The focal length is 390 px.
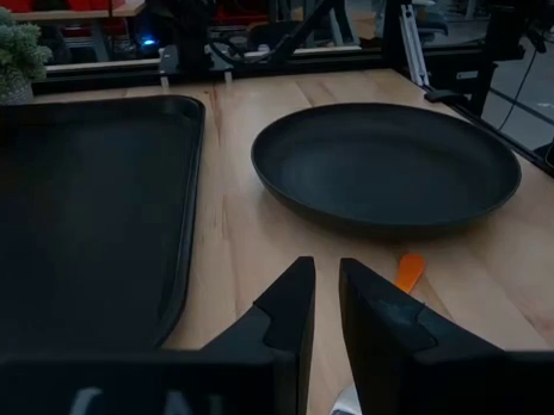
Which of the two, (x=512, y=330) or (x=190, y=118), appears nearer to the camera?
(x=512, y=330)

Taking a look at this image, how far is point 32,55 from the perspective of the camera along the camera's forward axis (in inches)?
22.48

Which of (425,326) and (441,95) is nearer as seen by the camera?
(425,326)

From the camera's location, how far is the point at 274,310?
7.3 cm

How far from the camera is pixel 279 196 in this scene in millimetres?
331

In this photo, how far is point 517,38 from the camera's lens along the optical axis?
76.8cm

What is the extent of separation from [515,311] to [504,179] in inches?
6.02

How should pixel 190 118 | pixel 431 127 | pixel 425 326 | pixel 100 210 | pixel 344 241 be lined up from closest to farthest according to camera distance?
pixel 425 326
pixel 344 241
pixel 100 210
pixel 431 127
pixel 190 118

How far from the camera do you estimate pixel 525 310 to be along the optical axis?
0.257 m

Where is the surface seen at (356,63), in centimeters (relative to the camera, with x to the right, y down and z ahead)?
(15.5, -27.9, 74.4)

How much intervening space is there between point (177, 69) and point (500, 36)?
0.644m

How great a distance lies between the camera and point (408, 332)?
0.064m

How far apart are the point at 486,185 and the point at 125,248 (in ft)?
1.113

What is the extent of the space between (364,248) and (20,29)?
0.562 metres

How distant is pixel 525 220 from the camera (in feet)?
1.117

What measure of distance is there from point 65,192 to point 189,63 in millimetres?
370

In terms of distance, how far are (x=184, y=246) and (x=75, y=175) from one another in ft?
0.677

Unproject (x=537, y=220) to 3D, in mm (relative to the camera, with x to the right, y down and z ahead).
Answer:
(240, 12, 340)

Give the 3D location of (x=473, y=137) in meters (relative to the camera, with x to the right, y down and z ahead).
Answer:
(0.222, -0.079, 0.425)

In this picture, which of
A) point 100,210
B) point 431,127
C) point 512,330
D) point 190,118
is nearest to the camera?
point 512,330

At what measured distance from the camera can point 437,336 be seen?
0.061 meters

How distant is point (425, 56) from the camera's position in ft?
2.445

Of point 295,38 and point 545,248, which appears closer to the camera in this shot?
point 545,248
